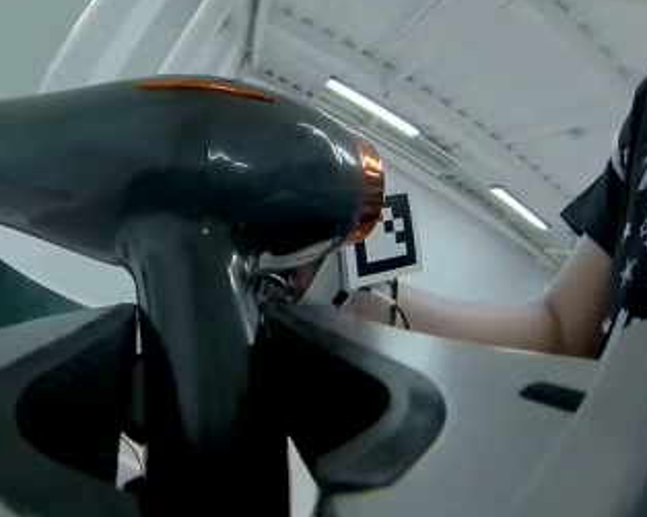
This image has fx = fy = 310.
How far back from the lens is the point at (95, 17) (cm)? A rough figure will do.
The point at (95, 17) is at a depth of 77 cm.

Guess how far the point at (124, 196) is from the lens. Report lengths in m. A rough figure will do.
From the viewpoint of this photo, the point at (124, 196) is 0.08 m away.

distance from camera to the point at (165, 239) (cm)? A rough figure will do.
The z-distance from the camera to the point at (165, 239) is 9 cm.

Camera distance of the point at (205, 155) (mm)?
The point at (205, 155) appears at a camera distance of 86 mm.

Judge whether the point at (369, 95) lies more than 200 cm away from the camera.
yes

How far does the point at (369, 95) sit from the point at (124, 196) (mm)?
The distance from the point at (124, 196) to the point at (369, 95) is 3756 mm.

